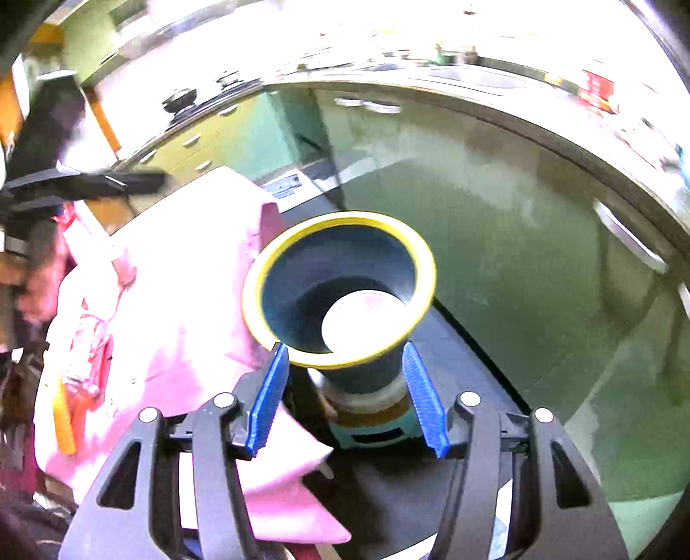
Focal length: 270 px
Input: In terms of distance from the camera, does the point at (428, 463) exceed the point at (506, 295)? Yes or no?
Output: yes
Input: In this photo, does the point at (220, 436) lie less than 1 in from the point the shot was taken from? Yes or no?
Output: no
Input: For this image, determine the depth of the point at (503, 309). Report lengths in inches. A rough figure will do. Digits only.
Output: 23
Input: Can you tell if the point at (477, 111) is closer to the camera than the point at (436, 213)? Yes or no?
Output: yes
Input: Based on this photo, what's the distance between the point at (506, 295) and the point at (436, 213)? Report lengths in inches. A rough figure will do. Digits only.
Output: 11
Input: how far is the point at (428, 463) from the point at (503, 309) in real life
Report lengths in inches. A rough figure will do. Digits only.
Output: 20
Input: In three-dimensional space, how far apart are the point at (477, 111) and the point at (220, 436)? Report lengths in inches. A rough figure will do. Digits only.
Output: 21
